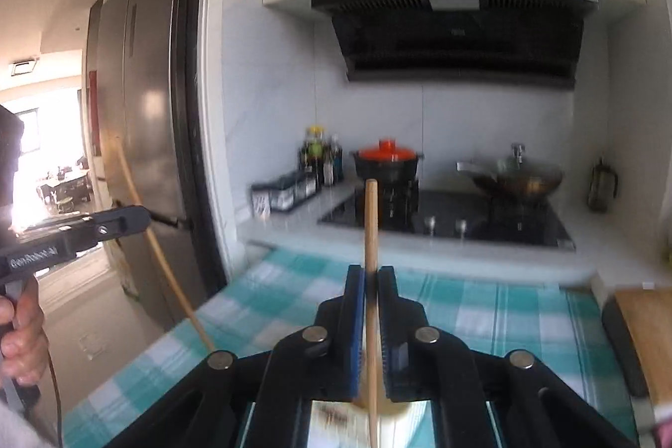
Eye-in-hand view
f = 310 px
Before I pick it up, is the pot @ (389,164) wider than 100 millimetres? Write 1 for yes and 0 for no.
1

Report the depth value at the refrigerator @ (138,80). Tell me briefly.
Measured from the camera, the refrigerator @ (138,80) is 85.8 centimetres away.

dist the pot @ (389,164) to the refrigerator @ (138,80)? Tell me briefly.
The distance separating the pot @ (389,164) and the refrigerator @ (138,80) is roughly 99.9 centimetres.

